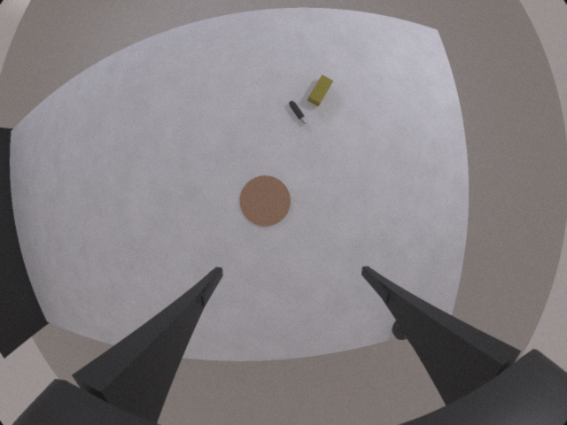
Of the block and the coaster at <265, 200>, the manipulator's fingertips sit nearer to the coaster.
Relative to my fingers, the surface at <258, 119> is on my left.
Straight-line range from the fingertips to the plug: 327 mm.
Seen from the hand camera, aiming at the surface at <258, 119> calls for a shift up.
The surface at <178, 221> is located 353 mm from the end effector's fingertips.
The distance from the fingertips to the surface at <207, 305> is 392 mm.
